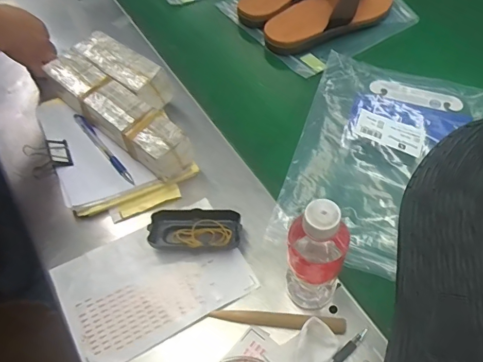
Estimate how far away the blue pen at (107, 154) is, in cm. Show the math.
Opposite edges: (76, 114), (133, 184)
Actual size across the line of sight ≈ 12.8 cm
Apparent size = √((133 - 76)² + (184 - 114)²) = 90 px
Focal length ≈ 410 px
Distance from the camera = focal length · actual size / apparent size = 410 · 12.8 / 90 = 58.3 cm
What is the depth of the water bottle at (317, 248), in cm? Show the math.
Opposite edges: (319, 198), (317, 310)
Actual size across the line of sight ≈ 11.4 cm
Apparent size = √((319 - 317)² + (310 - 198)²) = 112 px
Distance from the camera = focal length · actual size / apparent size = 410 · 11.4 / 112 = 41.7 cm
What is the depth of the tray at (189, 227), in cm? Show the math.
Opposite edges: (147, 229), (242, 229)
Actual size across the line of sight ≈ 11.9 cm
Apparent size = 242 - 147 = 95 px
Distance from the camera = focal length · actual size / apparent size = 410 · 11.9 / 95 = 51.4 cm
